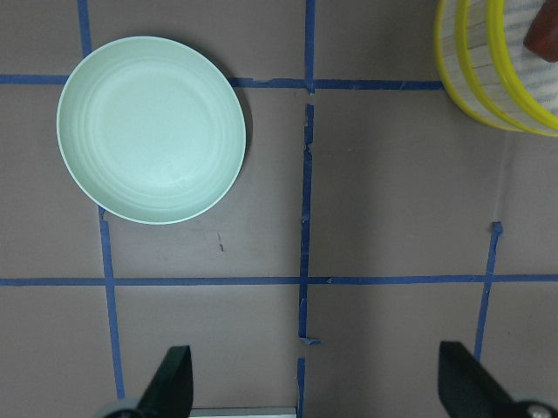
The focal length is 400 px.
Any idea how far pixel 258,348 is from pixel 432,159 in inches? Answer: 13 inches
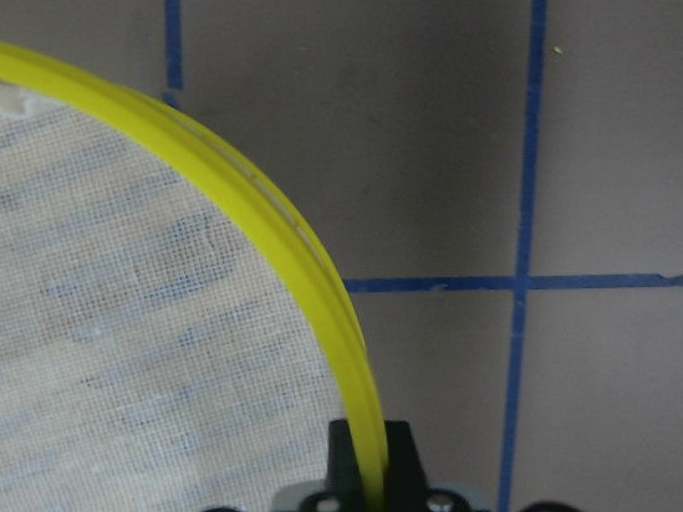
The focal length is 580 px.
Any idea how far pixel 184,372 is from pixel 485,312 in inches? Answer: 12 inches
